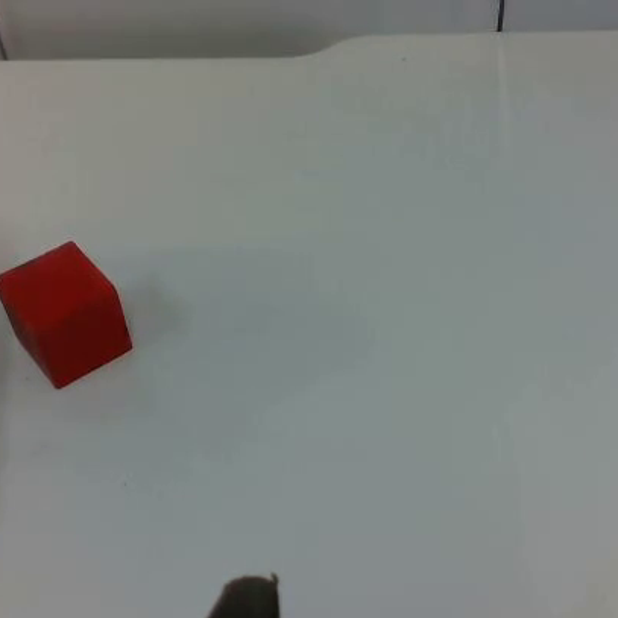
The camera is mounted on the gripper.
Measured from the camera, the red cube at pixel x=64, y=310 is 48.5 cm away.
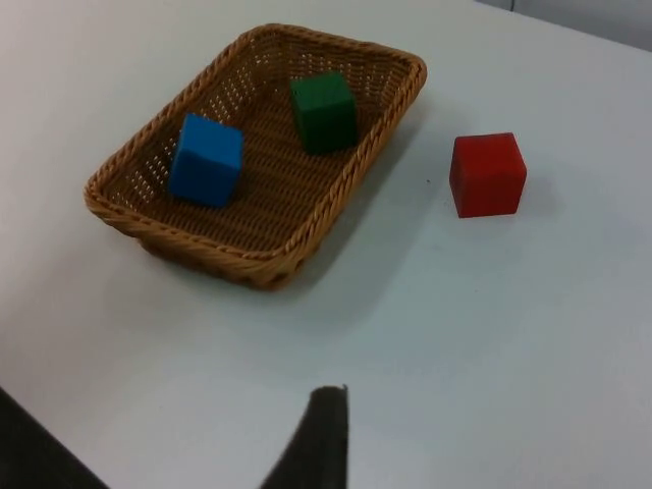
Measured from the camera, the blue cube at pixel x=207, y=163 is 50.5 cm away.
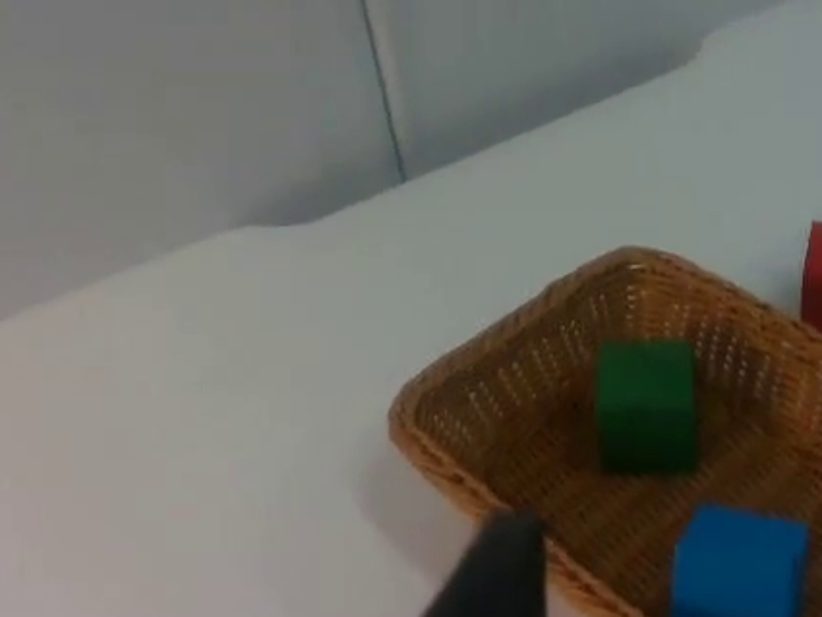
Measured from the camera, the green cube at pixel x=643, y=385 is 59.0 cm away.
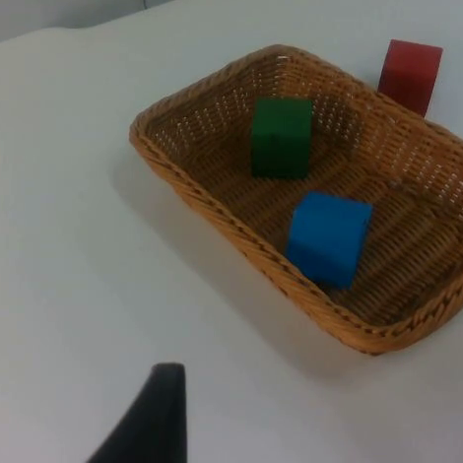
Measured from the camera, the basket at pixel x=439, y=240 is 48.4 cm away.
